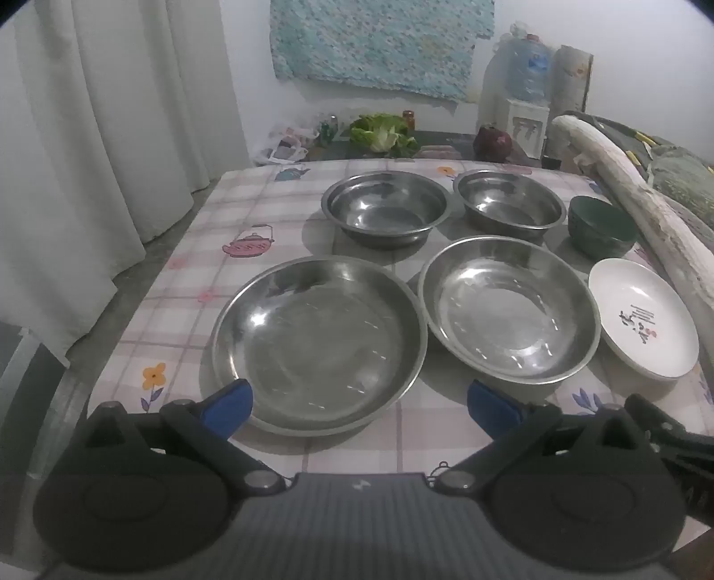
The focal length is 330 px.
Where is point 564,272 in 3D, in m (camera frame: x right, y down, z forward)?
(0.232, -0.035, 0.324)

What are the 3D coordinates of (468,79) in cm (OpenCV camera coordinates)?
(68.5, -140.3, 164.4)

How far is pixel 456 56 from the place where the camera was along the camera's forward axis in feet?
5.088

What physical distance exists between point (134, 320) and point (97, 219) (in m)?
1.028

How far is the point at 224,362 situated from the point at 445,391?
0.200 m

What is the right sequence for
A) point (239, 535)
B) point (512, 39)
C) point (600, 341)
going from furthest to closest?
point (512, 39)
point (600, 341)
point (239, 535)

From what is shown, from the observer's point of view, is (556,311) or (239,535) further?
(556,311)

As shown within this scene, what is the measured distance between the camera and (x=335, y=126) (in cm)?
183.1

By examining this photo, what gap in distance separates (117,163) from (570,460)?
4.945 ft

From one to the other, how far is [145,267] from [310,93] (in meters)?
1.503

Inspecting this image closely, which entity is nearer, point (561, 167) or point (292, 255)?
point (292, 255)

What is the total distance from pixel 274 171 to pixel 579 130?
769mm

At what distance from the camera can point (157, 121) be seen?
46.04 inches

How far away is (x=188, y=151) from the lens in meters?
1.453

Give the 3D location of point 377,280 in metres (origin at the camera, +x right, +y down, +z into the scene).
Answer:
(0.019, -0.023, 0.332)

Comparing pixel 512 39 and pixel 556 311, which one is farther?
pixel 512 39

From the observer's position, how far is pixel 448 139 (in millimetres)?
824

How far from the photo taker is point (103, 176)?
0.915m

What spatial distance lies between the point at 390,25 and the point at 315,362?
208.2cm

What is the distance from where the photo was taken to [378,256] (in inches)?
15.93

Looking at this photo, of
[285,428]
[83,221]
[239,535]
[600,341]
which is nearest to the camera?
[239,535]

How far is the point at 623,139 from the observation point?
0.613m

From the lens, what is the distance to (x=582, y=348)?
0.868 feet
